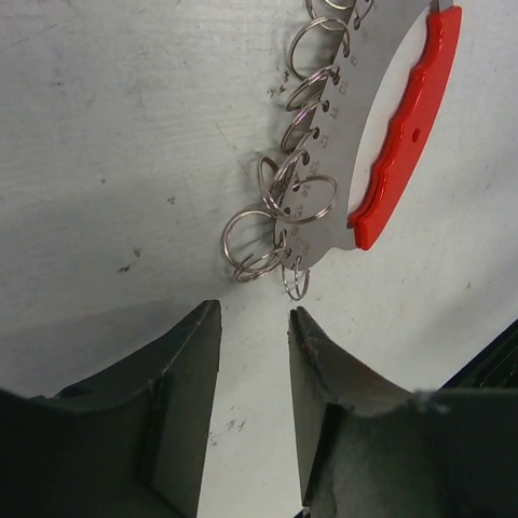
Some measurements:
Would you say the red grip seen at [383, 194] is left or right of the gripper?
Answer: The answer is right.
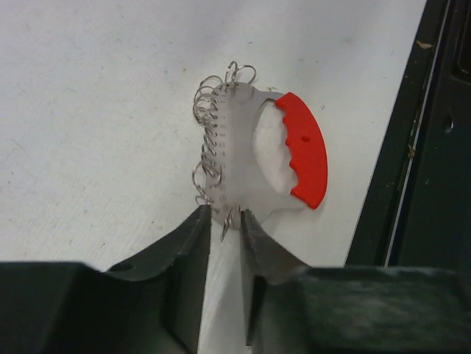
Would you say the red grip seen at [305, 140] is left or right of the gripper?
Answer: The answer is right.
